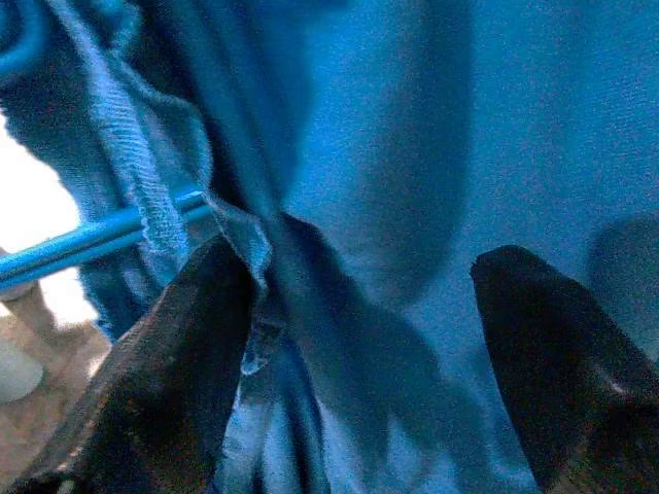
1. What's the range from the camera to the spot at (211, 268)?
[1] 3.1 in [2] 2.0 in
1
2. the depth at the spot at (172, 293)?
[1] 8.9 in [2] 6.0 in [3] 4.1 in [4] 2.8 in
4
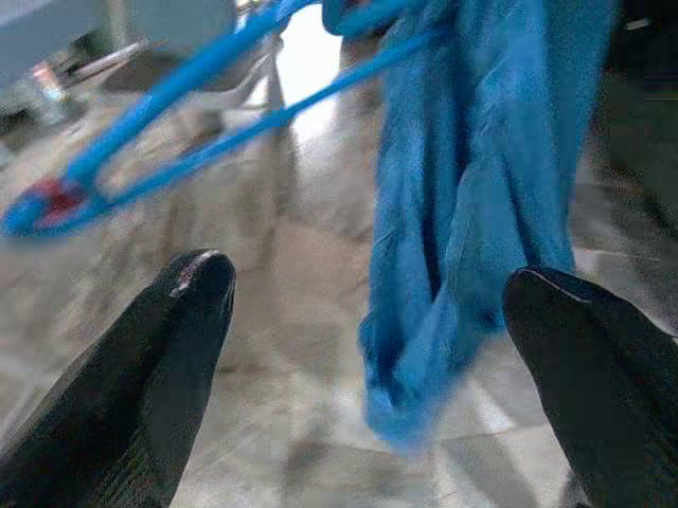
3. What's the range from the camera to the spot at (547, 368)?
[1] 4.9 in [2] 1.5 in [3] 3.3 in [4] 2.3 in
3
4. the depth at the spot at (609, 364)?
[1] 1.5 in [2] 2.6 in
2
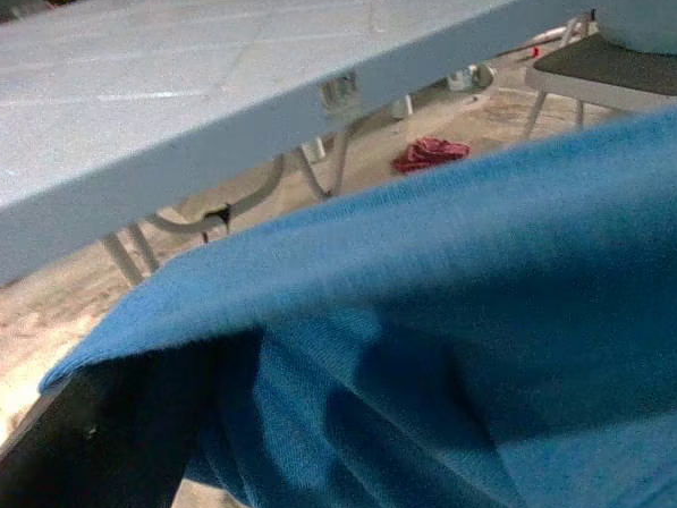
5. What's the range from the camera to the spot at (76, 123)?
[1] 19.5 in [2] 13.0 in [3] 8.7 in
2
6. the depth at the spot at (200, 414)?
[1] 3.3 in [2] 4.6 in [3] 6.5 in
1
